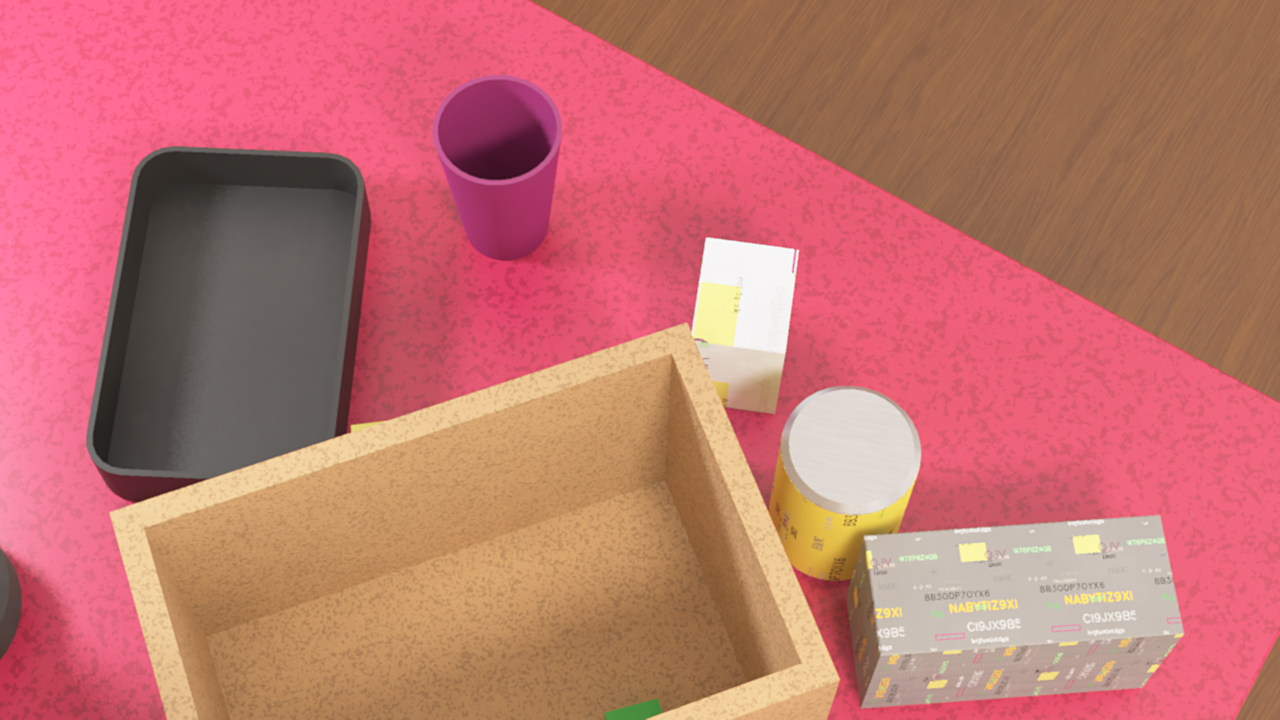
Of the cup at (499,148) and the can at (841,477), which lies nearer to the camera?

can

Can you measure the box at (744,320) to the cup at (499,148)? Measure in cm.

19.9

How much distance lies between the spot at pixel (190,29) and the can at (841,477), point to point? Measure in cm.

54.2

How far away from the viewer does the spot at pixel (190,29) sit? Measure in cm.

132.4

closest to cam between the box at (744,320) and the spot at pixel (1094,234)?

box at (744,320)

camera to the tray at (228,315) distance pls
Measure in cm.

123.1

